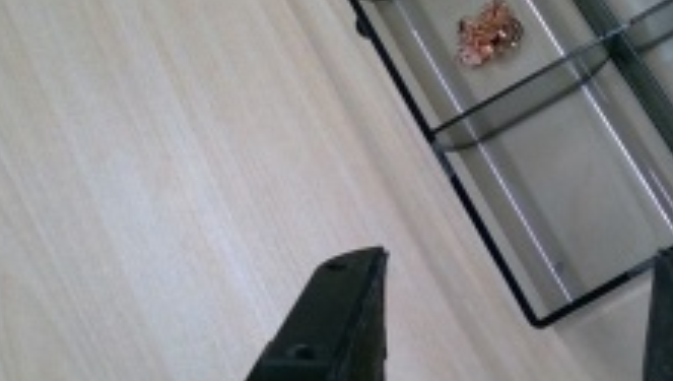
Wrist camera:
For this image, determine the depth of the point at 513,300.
7.6 inches.
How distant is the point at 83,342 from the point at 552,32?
7.2 inches.
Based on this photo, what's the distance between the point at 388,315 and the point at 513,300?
1.5 inches.
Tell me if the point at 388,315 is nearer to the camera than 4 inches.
No.
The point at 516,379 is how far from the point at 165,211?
5.0 inches.
